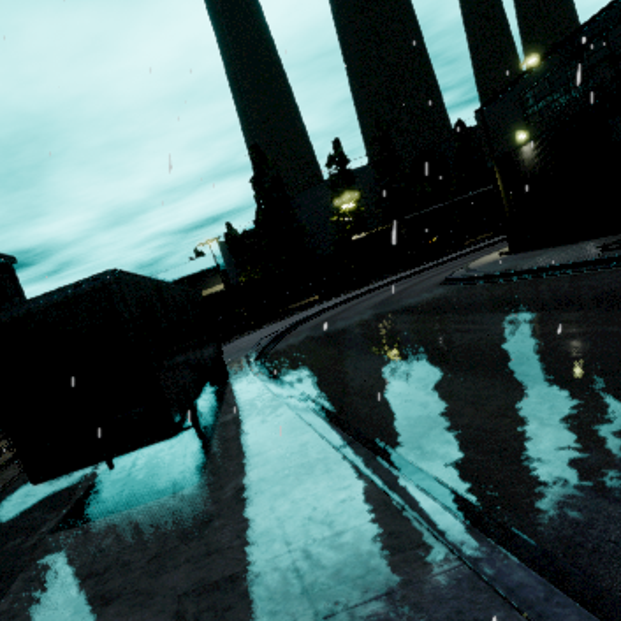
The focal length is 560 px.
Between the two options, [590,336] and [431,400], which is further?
[590,336]

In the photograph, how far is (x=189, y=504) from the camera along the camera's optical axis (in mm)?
8025

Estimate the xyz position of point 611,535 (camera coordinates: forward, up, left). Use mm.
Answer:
(4744, -1902, -2489)

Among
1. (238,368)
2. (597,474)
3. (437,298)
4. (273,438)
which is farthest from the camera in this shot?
(437,298)

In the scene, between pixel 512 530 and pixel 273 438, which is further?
pixel 273 438

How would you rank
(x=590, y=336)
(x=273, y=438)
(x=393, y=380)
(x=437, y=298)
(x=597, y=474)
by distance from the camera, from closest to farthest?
(x=597, y=474) → (x=273, y=438) → (x=590, y=336) → (x=393, y=380) → (x=437, y=298)

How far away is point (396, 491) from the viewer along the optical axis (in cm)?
619

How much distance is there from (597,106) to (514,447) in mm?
21815

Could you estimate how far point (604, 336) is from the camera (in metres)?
11.2

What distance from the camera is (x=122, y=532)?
7669 mm

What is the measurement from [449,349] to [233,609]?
432 inches

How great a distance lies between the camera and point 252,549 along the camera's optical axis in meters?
5.81

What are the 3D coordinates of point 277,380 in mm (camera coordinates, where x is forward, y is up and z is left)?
(18434, -2402, 1137)

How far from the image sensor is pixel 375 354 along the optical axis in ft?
57.8

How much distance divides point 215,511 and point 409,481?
2.75 metres

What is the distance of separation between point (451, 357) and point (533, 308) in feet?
13.6

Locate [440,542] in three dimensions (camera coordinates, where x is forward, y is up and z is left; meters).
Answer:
(4.87, -2.07, -1.15)

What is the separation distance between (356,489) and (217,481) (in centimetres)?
301

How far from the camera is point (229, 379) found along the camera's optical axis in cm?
2152

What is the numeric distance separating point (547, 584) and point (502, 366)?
779 centimetres

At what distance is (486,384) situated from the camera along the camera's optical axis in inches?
412

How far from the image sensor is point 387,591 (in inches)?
170

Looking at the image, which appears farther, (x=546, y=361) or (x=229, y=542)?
(x=546, y=361)
